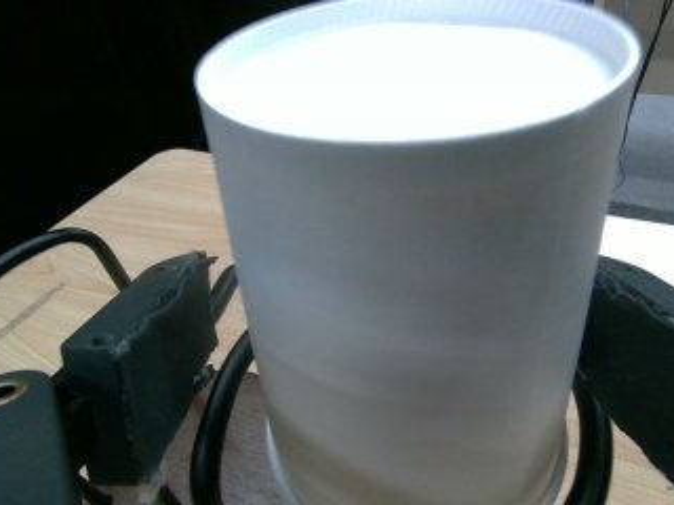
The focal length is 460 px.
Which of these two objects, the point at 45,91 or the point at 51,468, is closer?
the point at 51,468

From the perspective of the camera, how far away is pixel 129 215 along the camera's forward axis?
41.5 centimetres

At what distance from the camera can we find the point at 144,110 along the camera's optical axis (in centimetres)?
121.4

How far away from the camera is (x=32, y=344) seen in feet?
1.01

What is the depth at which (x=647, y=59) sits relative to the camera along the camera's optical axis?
1127 mm

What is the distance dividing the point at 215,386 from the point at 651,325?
79mm

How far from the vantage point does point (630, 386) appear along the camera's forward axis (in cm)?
7.2

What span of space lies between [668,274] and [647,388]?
27.7 cm

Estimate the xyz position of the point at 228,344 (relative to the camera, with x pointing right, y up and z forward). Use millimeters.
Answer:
(-67, -57, 288)

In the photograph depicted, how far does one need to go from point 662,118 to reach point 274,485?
6.858 ft

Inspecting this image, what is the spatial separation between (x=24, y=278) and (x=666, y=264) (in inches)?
18.54

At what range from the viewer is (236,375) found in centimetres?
9.4

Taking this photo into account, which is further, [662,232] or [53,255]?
[53,255]

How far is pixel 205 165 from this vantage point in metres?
0.47

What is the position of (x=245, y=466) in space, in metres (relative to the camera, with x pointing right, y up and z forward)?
(-0.043, -0.100, 0.215)

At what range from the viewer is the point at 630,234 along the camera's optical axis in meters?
0.32

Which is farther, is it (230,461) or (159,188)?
(159,188)
